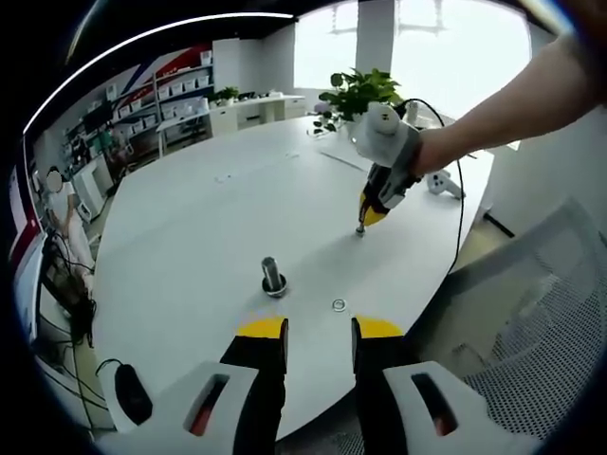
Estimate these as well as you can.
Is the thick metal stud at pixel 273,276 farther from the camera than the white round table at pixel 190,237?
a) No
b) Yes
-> a
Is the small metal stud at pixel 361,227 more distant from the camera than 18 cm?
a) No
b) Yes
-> b
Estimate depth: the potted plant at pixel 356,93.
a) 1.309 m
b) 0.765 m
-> b
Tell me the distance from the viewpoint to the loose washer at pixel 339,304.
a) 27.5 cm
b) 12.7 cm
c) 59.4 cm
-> a
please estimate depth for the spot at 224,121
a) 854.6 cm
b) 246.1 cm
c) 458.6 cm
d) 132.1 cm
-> b
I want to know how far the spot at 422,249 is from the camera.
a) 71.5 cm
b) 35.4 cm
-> b
